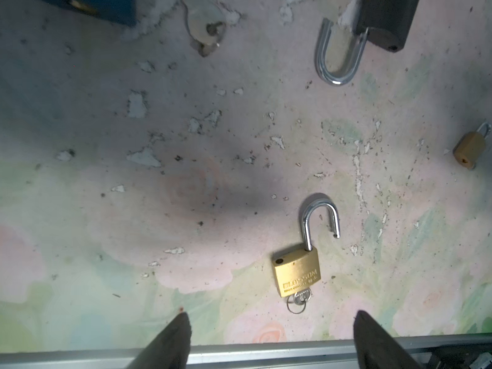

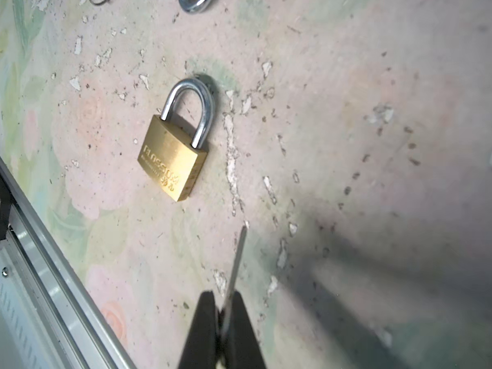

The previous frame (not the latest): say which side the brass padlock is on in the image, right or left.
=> right
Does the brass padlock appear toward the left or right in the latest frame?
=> left
